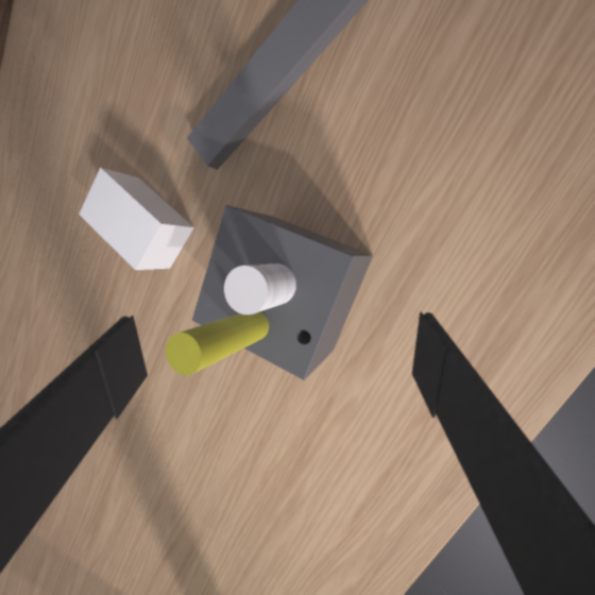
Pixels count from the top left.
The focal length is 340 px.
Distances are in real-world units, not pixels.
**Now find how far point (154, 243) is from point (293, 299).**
13.6 cm

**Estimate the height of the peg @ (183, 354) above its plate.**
6.4 cm

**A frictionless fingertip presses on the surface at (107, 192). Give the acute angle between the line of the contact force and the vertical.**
0 deg

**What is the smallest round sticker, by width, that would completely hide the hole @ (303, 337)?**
0.9 cm

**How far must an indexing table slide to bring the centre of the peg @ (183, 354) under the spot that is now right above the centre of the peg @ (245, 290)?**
2.9 cm

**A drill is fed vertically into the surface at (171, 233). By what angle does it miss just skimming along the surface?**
0 deg

